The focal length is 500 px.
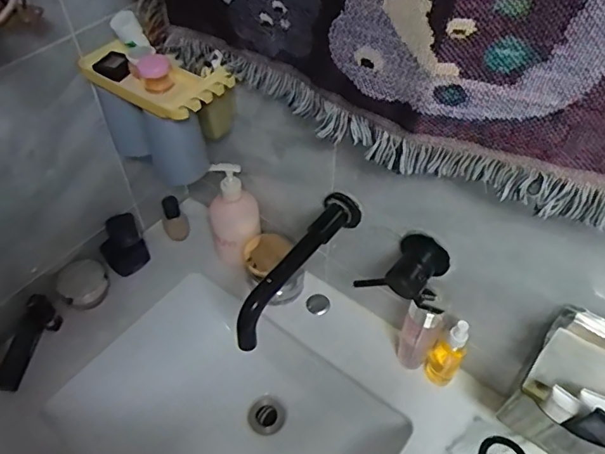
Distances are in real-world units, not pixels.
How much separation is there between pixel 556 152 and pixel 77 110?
0.45 m

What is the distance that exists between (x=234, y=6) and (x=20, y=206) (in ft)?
1.03

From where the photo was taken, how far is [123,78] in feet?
1.58

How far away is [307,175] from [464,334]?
262 millimetres

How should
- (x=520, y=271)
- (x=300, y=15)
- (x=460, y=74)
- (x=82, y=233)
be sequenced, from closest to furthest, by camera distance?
(x=460, y=74)
(x=300, y=15)
(x=520, y=271)
(x=82, y=233)

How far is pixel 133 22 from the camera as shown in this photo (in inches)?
18.51

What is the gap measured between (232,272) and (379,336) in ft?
0.74

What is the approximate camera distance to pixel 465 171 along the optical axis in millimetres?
414

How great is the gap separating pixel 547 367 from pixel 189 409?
0.46 meters

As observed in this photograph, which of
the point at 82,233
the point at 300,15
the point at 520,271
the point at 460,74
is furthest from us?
the point at 82,233

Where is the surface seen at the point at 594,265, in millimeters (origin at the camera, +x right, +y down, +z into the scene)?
(271, 36, 464)

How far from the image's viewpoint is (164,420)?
0.68 m

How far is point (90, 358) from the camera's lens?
0.63 meters

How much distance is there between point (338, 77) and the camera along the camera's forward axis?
425mm

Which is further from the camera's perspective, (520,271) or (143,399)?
(143,399)

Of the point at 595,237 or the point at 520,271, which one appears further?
the point at 520,271

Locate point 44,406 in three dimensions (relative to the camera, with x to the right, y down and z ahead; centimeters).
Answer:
(-30.8, 21.5, 59.9)

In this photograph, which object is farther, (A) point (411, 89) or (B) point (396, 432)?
(B) point (396, 432)

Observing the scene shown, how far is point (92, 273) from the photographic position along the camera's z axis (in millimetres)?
642

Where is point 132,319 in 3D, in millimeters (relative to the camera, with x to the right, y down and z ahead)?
(-226, 123, 665)

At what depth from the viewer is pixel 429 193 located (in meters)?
0.51

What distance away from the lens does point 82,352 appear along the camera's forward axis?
2.057ft

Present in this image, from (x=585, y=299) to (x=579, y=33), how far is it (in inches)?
11.34
